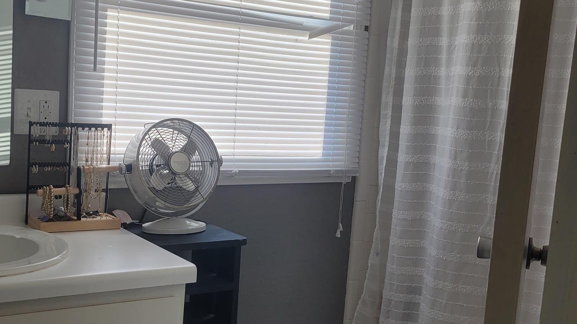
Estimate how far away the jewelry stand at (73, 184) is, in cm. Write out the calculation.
Edge pixels: (72, 122), (72, 231)
Physical size ~ 30.2 cm
Apparent size = 231 - 122 = 109 px
Focal length ~ 710 px
Depth = focal length * physical size / apparent size = 710 * 30.2 / 109 = 196.7 cm
